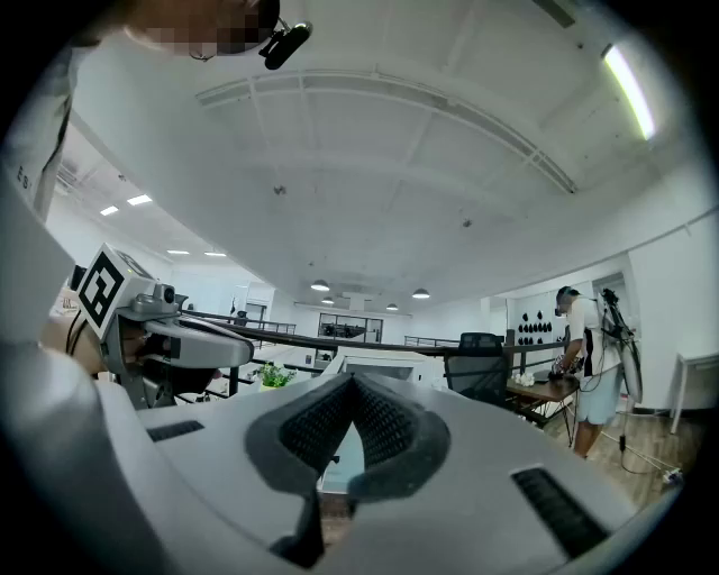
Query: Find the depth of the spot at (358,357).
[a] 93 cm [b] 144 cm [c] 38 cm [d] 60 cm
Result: d
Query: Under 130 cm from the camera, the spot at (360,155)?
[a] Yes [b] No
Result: b
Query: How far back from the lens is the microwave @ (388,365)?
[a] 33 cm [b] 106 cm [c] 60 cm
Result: c
